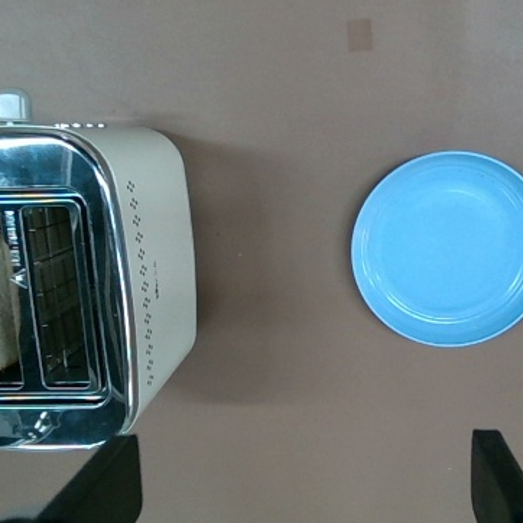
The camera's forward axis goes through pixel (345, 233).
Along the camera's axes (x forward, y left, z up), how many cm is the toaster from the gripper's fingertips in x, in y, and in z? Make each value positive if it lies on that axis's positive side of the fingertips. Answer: 22.8, 17.2, 8.4
